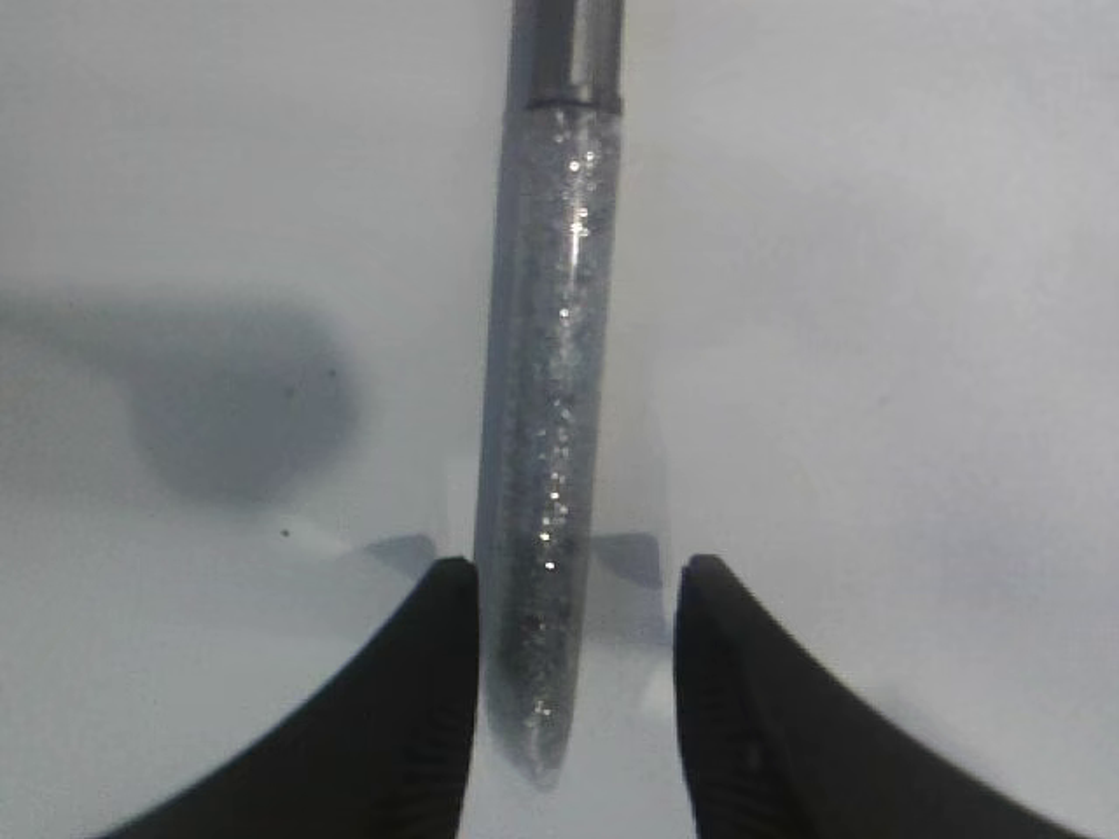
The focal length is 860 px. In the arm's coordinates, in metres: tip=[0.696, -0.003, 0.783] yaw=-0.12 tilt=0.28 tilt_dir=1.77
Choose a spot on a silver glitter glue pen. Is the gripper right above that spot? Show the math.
Silver glitter glue pen: at (556, 422)
Going straight down, the gripper lands at: (581, 595)
Gap right in the picture ≈ -0.004 m
Gap up in the picture ≈ 0.027 m
Picture right, in the arm's axes = (cos(yaw), sin(yaw)) = (cos(-0.12), sin(-0.12)) = (0.993, -0.120)
Picture up, in the arm's axes = (-sin(yaw), cos(yaw)) = (0.120, 0.993)
Move = gap right × picture right + gap up × picture up = -0.004 × (0.993, -0.120) + 0.027 × (0.120, 0.993) = (-0.001, 0.027) m
Goal = tip + move = (0.696, -0.003) + (-0.001, 0.027) = (0.695, 0.024) m
Distance to move = √((-0.001)² + 0.027²) = 0.027 m
Lined up (within 0.02 m)? 0.027 ≥ 0.02, so no
